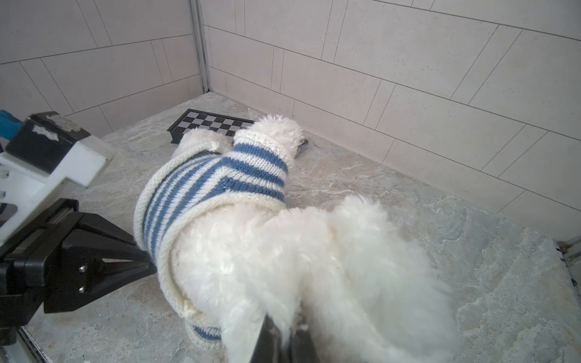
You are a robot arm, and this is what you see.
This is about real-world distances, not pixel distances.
How far are the spot at pixel (x=161, y=238) and the spot at pixel (x=371, y=120) from each other? Tell me briefly.
Around 61.5 cm.

I want to know how far the spot at pixel (x=152, y=141) is from the camera. Tell me briefly.
Depth: 57.5 cm.

Depth-wise, the spot at pixel (x=44, y=38) or the spot at pixel (x=135, y=300): which comes first? Tell me briefly.
Closer: the spot at pixel (x=135, y=300)

Estimate the distance between the camera and the spot at pixel (x=521, y=325). Answer in a sentence.
I'd estimate 35.3 cm.

Please tell me the depth of the spot at pixel (x=264, y=347) as seen from the camera. Tell me briefly.
About 6.7 cm from the camera.

Would you say the spot at pixel (x=371, y=120) or the spot at pixel (x=161, y=238) is farther from the camera? Answer in a sentence.
The spot at pixel (x=371, y=120) is further.

